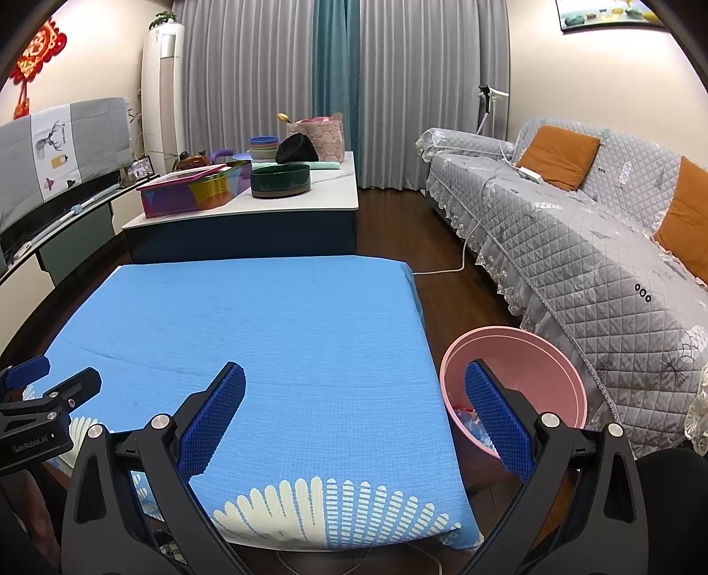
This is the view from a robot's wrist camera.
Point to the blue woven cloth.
<248, 323>
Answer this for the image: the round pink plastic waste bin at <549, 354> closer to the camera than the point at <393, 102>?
yes
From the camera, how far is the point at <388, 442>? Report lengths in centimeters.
23.4cm
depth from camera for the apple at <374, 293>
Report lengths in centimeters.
not in view
